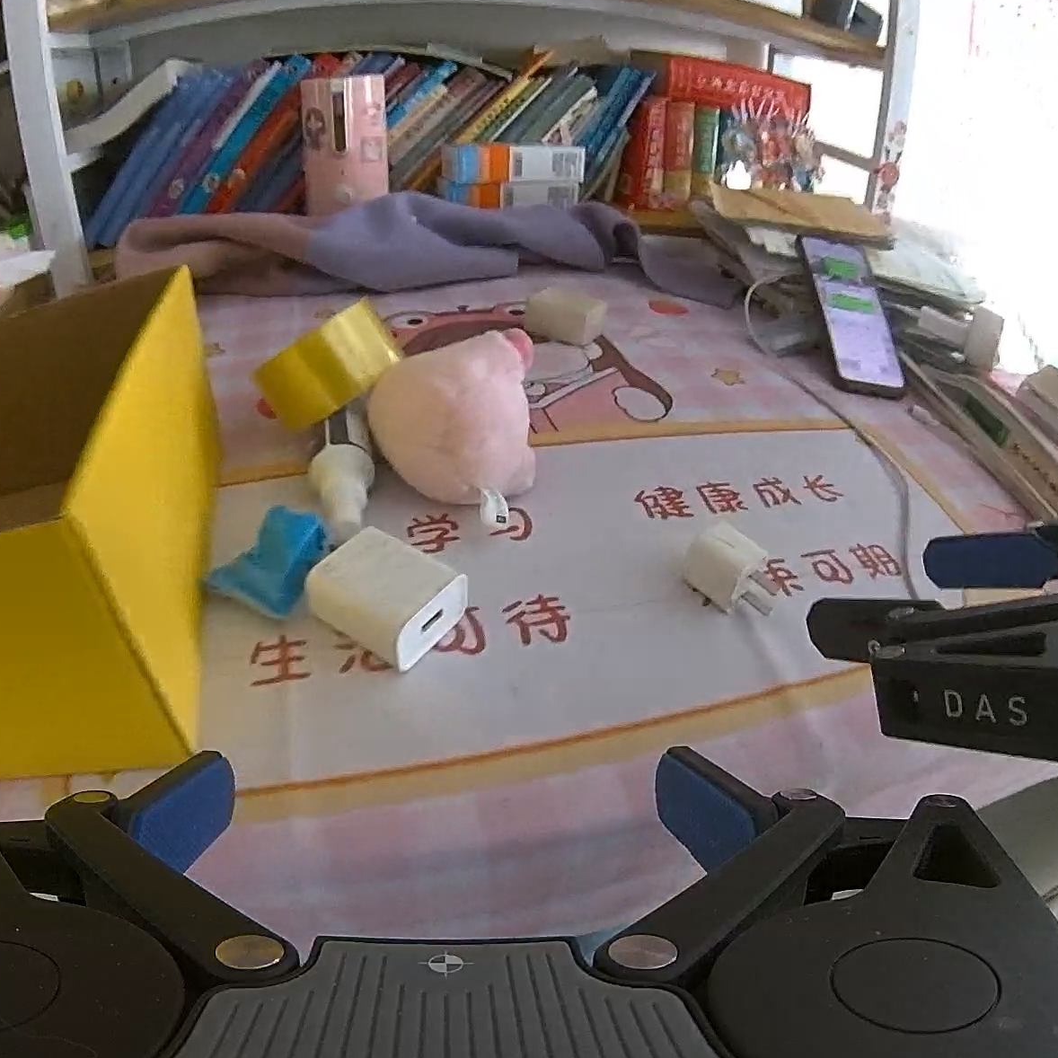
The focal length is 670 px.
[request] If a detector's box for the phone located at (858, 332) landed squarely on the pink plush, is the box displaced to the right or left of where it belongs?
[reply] Left
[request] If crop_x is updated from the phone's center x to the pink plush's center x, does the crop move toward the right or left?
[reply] Left
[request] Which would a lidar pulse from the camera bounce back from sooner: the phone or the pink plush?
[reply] The pink plush
